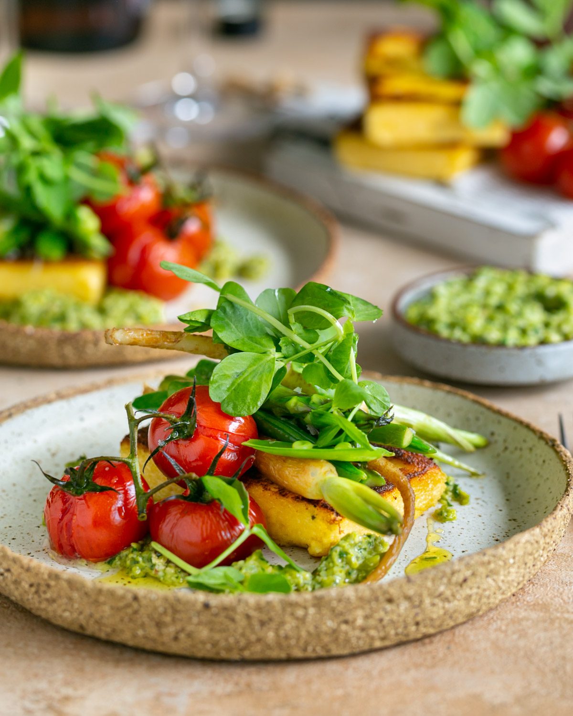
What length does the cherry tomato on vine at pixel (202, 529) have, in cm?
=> Somewhere around 3.9cm.
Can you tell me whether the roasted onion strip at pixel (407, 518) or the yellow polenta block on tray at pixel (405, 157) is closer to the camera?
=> That would be the roasted onion strip.
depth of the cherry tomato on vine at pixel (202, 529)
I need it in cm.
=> Its depth is about 51.4cm.
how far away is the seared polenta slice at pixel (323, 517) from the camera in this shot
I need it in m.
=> Roughly 0.527m.
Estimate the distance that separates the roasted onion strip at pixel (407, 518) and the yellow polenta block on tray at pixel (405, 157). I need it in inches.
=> Approximately 17.8in.
